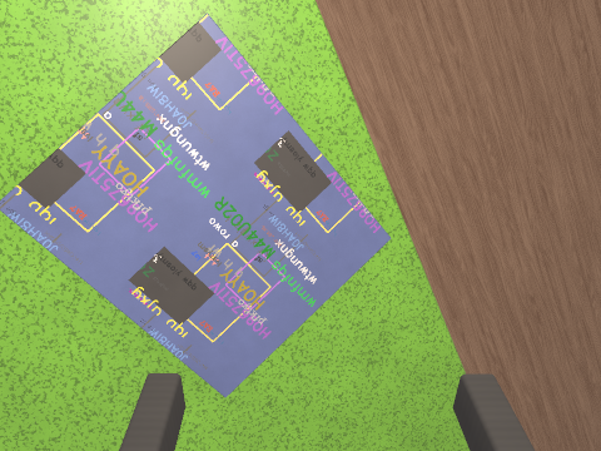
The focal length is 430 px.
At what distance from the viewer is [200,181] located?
36.6 centimetres

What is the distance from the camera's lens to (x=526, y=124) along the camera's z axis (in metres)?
1.22

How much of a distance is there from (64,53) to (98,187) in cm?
10.8

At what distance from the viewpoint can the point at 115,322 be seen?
39.0 cm

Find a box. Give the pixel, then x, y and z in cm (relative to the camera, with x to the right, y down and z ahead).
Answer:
(200, 209), at (-8.6, -1.3, 37.1)

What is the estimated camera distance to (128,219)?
0.36m

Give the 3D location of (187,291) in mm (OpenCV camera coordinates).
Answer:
(-101, 59, 382)

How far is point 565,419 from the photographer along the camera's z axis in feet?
4.97

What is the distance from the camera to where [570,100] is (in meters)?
1.25

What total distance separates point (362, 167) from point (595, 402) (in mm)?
1615

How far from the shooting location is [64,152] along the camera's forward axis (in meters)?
0.33

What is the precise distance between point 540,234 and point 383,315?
1055 millimetres

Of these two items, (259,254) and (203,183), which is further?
(259,254)

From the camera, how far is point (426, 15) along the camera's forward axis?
1.07 metres

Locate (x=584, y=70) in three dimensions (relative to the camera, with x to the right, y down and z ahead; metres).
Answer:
(0.791, -0.432, 1.240)

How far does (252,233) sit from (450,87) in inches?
36.75

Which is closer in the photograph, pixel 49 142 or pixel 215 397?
pixel 49 142

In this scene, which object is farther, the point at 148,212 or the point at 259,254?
the point at 259,254
